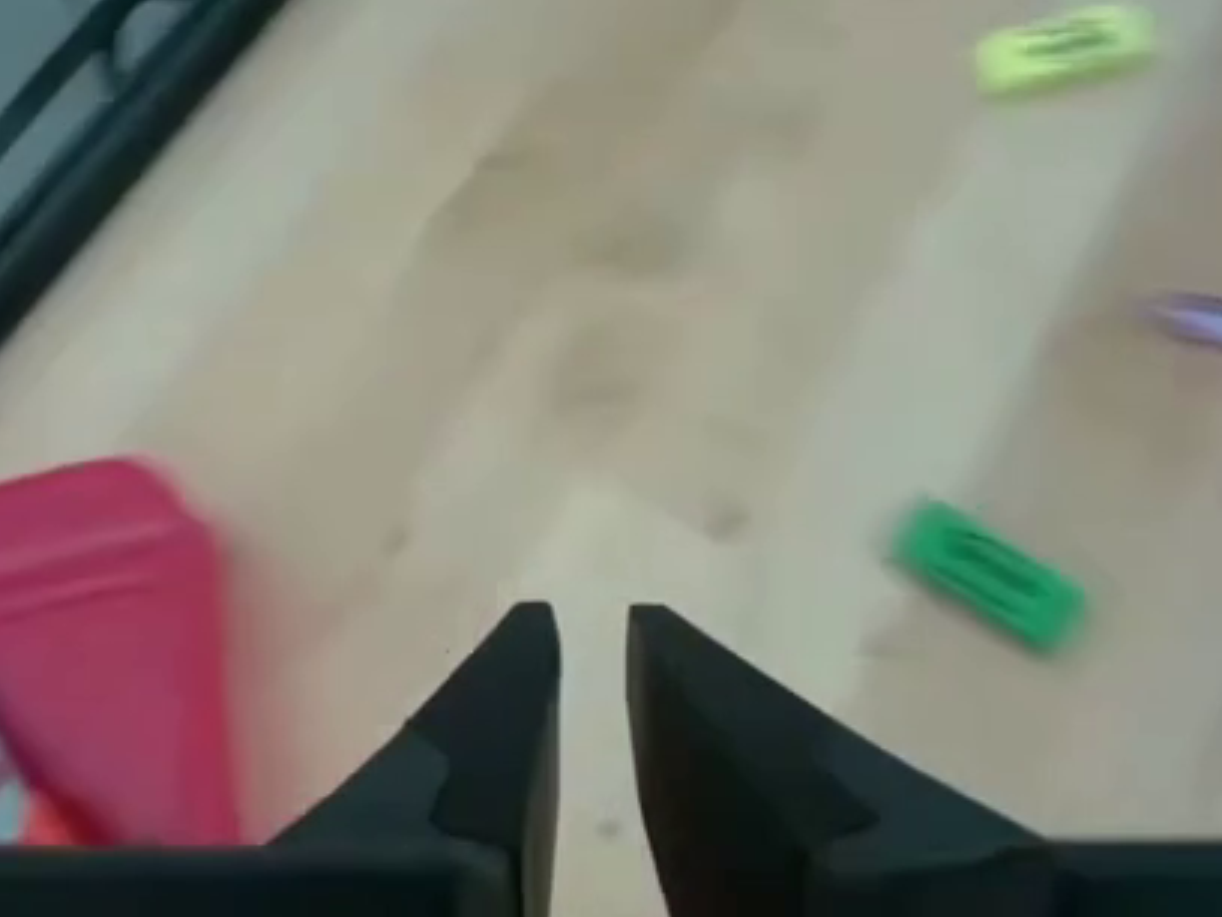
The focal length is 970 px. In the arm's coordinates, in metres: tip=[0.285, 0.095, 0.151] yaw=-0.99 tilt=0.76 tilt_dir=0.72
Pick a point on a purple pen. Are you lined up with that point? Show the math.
Purple pen: at (1199, 319)
Spot straight below the gripper: (628, 791)
Offset right in the picture ≈ 0.168 m
Offset up in the picture ≈ 0.123 m
Picture right, in the arm's axes = (cos(yaw), sin(yaw)) = (cos(-0.99), sin(-0.99)) = (0.549, -0.836)
Picture up, in the arm's axes = (-sin(yaw), cos(yaw)) = (0.836, 0.549)
Move = offset right * picture right + offset up * picture up = 0.168 * (0.549, -0.836) + 0.123 * (0.836, 0.549) = (0.195, -0.073) m
Target = tip + move = (0.285, 0.095) + (0.195, -0.073) = (0.480, 0.022) m
Length of the move = sqrt(0.195^2 + (-0.073)^2) = 0.208 m
Lined up (within 0.02 m)? 0.208 >= 0.02, so no
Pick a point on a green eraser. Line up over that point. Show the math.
Green eraser: at (953, 552)
Spot straight below the gripper: (628, 791)
Offset right in the picture ≈ 0.091 m
Offset up in the picture ≈ 0.058 m
Picture right, in the arm's axes = (cos(yaw), sin(yaw)) = (cos(-0.99), sin(-0.99)) = (0.549, -0.836)
Picture up, in the arm's axes = (-sin(yaw), cos(yaw)) = (0.836, 0.549)
Move = offset right * picture right + offset up * picture up = 0.091 * (0.549, -0.836) + 0.058 * (0.836, 0.549) = (0.098, -0.044) m
Target = tip + move = (0.285, 0.095) + (0.098, -0.044) = (0.383, 0.051) m
Length of the move = sqrt(0.098^2 + (-0.044)^2) = 0.107 m
Lined up before moving (within 0.02 m)? 0.107 >= 0.02, so no
